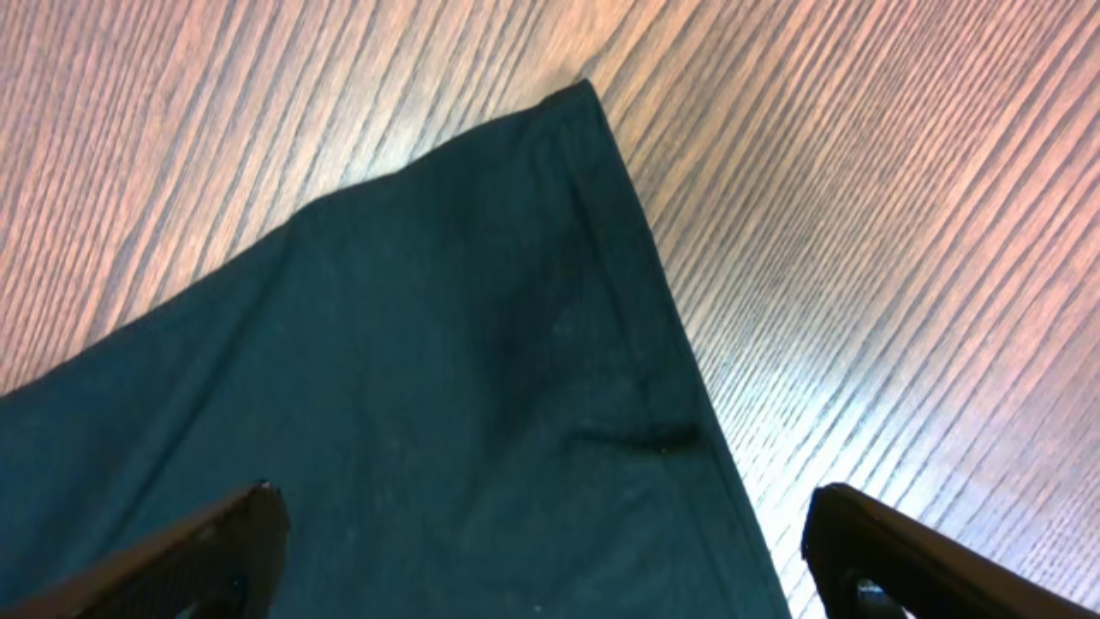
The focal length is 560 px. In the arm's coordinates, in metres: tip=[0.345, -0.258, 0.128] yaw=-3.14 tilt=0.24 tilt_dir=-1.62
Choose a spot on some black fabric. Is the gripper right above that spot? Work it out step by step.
Black fabric: at (425, 363)
Where the gripper would land: (542, 330)
Offset right in the image ≈ -0.049 m
Offset up in the image ≈ -0.014 m
Image right, in the arm's axes = (cos(yaw), sin(yaw)) = (cos(-3.14), sin(-3.14)) = (-1.000, -0.002)
Image up, in the arm's axes = (-sin(yaw), cos(yaw)) = (0.002, -1.000)
Move = offset right * image right + offset up * image up = -0.049 * (-1.000, -0.002) + (-0.014) * (0.002, -1.000) = (0.049, 0.014) m
Target = tip + move = (0.345, -0.258) + (0.049, 0.014) = (0.394, -0.244) m
Length of the move = sqrt(0.049^2 + 0.014^2) = 0.051 m
Lined up (within 0.02 m)? 0.051 >= 0.02, so no
